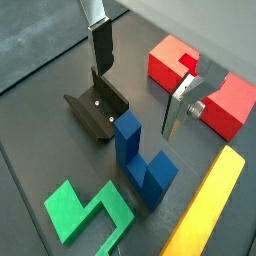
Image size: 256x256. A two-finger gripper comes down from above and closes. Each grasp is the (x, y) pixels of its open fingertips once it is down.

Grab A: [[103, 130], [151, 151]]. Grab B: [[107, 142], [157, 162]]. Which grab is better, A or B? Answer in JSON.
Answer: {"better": "A", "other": "finger_hits_object"}

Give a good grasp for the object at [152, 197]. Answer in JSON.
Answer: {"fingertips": [[131, 193], [167, 149]]}

